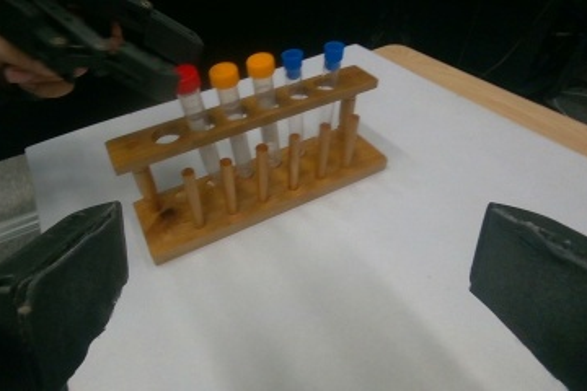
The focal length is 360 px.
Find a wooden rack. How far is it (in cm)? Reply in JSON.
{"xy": [191, 214], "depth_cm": 30.8}
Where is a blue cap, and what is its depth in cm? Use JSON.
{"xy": [333, 46], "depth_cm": 29.2}
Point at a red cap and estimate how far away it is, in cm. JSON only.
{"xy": [189, 82], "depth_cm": 24.1}
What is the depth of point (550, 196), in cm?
32.4
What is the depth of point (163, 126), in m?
0.28
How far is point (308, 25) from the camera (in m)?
1.25
